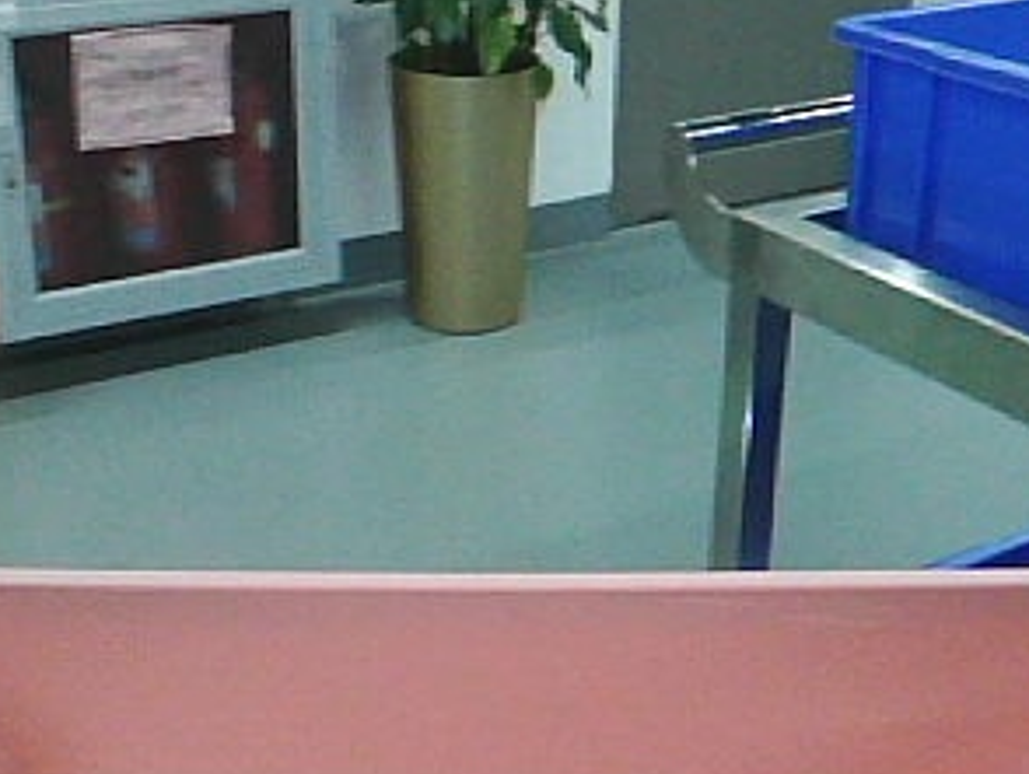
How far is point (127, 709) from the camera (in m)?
0.443
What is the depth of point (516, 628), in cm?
41.2
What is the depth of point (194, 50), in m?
3.083
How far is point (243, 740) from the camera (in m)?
0.456
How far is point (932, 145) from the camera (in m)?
1.314
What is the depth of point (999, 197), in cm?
128.0
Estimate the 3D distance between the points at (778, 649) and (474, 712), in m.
0.082
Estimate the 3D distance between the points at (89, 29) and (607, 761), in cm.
274.4
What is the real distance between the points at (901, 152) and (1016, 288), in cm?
15.5
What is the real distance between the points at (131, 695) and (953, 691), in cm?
20.7
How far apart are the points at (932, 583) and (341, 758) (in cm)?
16.7
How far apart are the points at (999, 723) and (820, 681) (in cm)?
5.2
